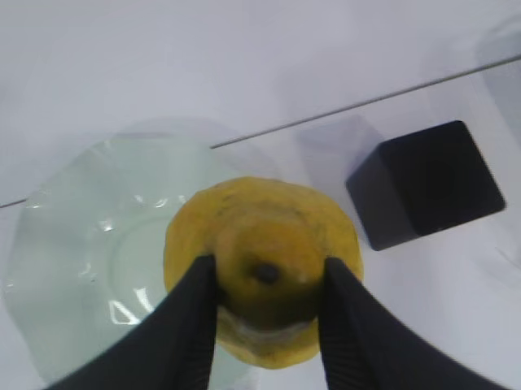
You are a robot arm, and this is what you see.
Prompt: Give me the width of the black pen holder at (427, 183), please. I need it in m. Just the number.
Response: 0.075

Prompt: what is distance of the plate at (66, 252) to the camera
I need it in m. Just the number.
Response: 0.347

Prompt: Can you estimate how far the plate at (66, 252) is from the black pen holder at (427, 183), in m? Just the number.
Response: 0.301

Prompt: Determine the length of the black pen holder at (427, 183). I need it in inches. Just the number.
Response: 4.6

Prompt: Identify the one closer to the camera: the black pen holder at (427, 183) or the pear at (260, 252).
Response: pear

